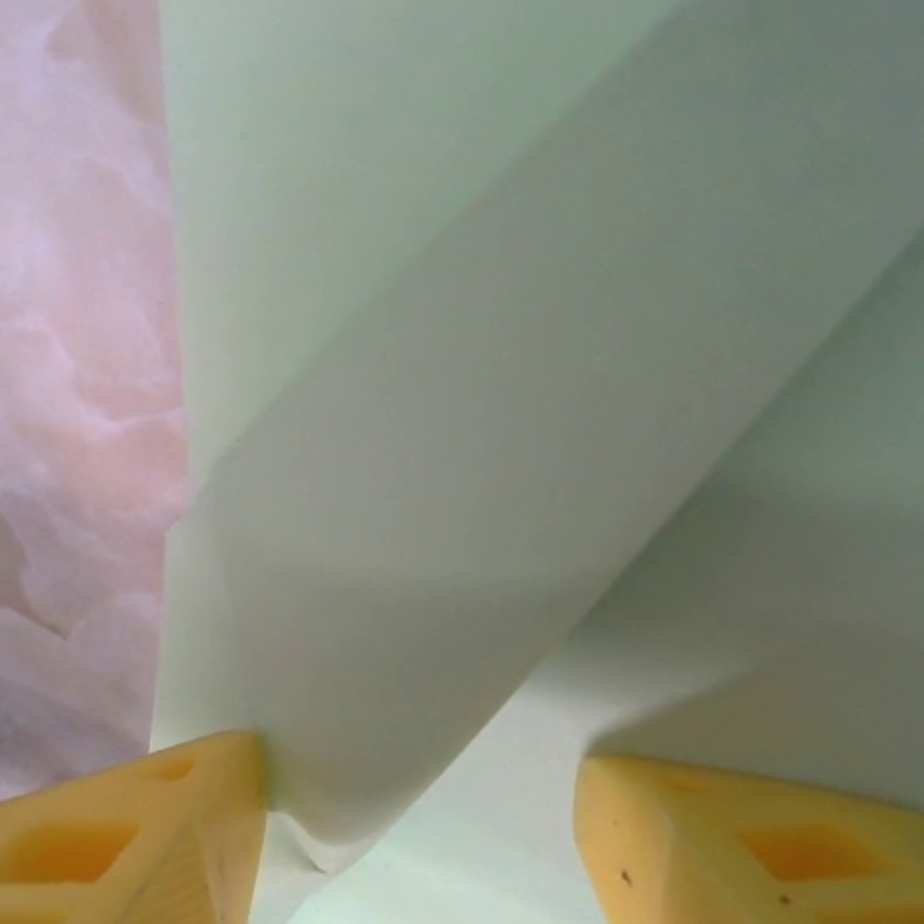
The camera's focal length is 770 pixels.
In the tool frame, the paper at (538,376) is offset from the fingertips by 0.3 inches to the right, 2.0 inches up and 0.2 inches back.
